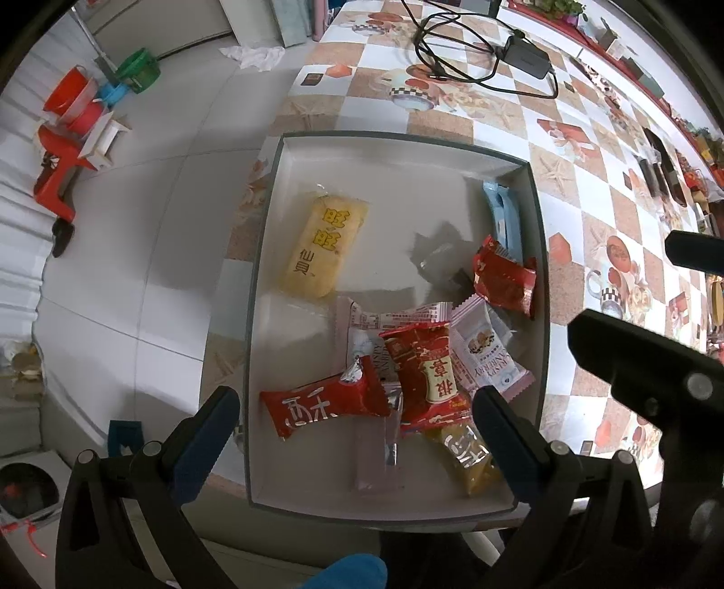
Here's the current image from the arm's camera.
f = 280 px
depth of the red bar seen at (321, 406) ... 18.4 cm
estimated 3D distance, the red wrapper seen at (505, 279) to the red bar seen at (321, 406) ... 15.7 cm
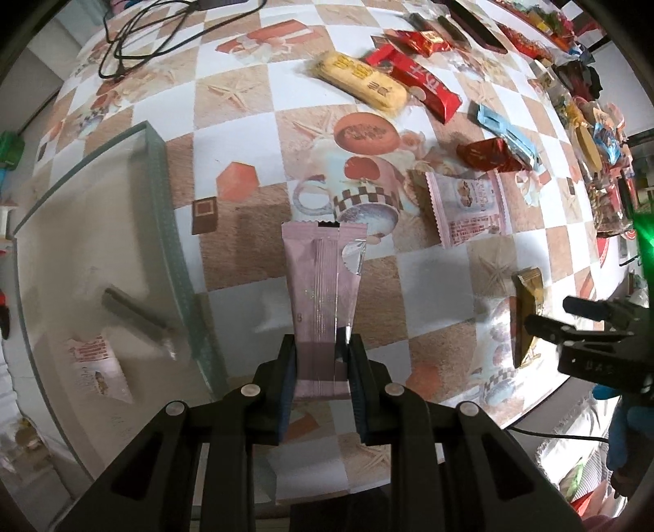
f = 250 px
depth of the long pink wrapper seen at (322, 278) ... 10.7 cm
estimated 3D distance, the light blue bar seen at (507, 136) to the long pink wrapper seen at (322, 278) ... 26.4 cm
